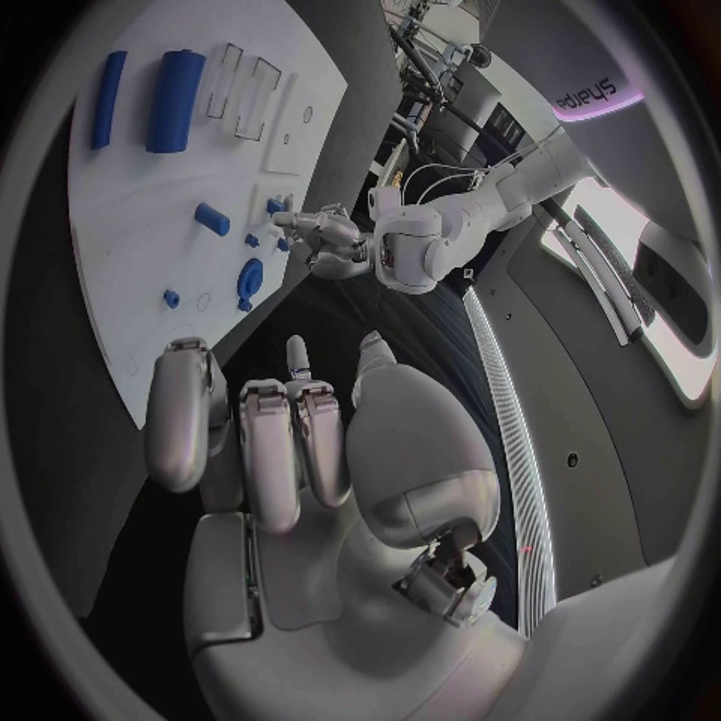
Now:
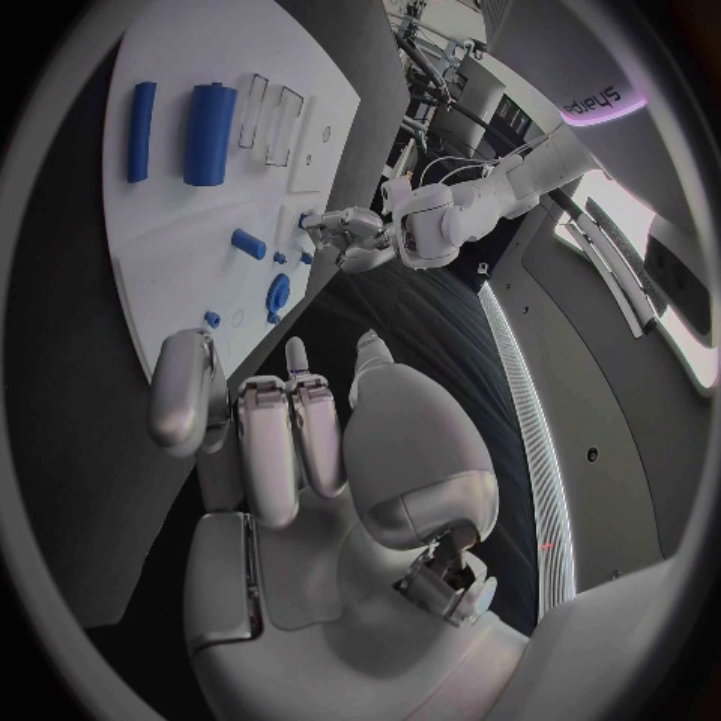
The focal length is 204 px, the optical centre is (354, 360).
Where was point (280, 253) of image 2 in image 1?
[252, 235]
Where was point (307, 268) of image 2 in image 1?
[284, 255]
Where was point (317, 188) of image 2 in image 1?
[296, 171]
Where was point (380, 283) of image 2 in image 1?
[364, 280]
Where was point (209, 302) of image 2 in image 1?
[170, 280]
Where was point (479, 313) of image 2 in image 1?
[463, 317]
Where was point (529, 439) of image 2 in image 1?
[510, 444]
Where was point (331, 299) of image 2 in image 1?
[312, 293]
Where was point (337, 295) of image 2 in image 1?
[319, 289]
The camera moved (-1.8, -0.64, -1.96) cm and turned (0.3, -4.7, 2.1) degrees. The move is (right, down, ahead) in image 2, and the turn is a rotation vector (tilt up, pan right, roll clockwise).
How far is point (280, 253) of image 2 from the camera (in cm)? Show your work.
Match in image 1: (252, 235)
Lens distortion: too large to triangulate
Estimated depth ≈ 30.1 cm
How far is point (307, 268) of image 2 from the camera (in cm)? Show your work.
Match in image 1: (284, 255)
Lens distortion: too large to triangulate
Estimated depth ≈ 44.3 cm
